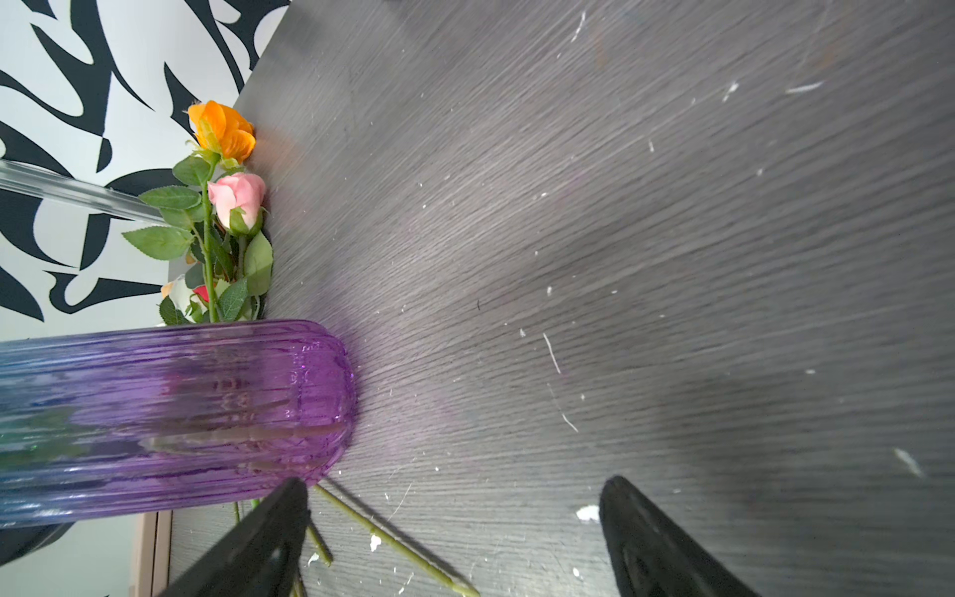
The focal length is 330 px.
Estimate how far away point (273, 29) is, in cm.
44.4
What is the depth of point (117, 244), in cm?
64.4
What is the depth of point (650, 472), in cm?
11.3
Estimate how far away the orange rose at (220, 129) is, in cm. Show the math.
Actual span ≈ 5.4 cm
Edge pixels: (210, 149), (231, 108)
Apparent span = √((231 - 210)² + (149 - 108)²) = 46 px
Distance from the camera = focal length × actual span / apparent span = 330 × 5.4 / 46 = 38.7 cm
